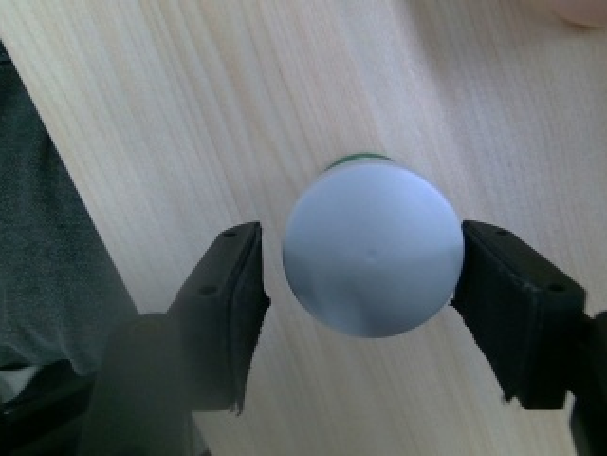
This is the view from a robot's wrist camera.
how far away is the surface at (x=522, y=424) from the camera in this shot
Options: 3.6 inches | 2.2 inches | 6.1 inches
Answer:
6.1 inches
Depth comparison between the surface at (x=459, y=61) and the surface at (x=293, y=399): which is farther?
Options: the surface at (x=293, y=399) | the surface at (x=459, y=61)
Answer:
the surface at (x=293, y=399)
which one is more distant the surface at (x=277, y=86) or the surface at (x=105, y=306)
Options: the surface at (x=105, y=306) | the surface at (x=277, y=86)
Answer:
the surface at (x=105, y=306)
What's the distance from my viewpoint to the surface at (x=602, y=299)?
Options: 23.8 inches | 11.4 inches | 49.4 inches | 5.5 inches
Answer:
5.5 inches
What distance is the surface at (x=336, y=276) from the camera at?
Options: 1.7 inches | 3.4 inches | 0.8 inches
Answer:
3.4 inches
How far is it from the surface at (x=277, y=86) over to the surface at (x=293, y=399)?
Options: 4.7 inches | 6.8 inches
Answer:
4.7 inches
